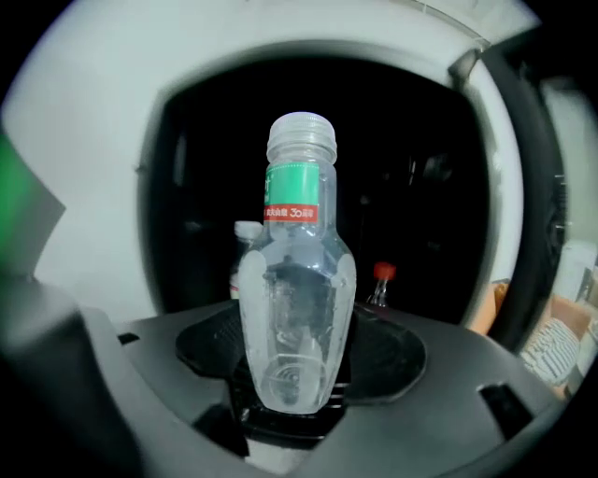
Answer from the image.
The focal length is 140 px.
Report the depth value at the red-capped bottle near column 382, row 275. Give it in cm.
roughly 16.6 cm
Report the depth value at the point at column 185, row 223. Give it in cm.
roughly 15.3 cm
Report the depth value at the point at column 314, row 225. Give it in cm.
roughly 6.7 cm
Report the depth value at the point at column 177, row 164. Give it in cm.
roughly 12.5 cm
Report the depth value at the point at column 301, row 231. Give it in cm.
roughly 6.5 cm
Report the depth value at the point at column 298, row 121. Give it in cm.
roughly 6.3 cm
